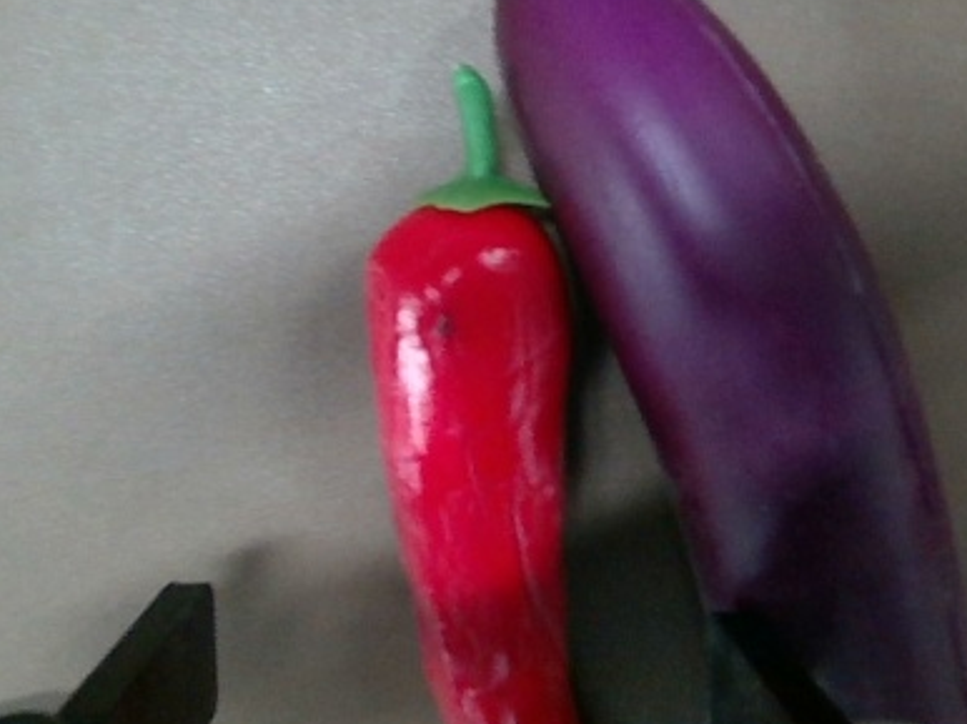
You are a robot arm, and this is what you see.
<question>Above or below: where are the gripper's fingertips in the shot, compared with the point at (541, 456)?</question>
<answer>Below</answer>
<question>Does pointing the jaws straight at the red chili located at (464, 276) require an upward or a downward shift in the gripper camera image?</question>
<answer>Up</answer>
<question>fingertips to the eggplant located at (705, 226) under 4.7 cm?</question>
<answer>No</answer>
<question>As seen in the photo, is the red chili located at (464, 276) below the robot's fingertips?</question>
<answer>No</answer>
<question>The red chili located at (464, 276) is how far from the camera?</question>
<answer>13.7 cm</answer>
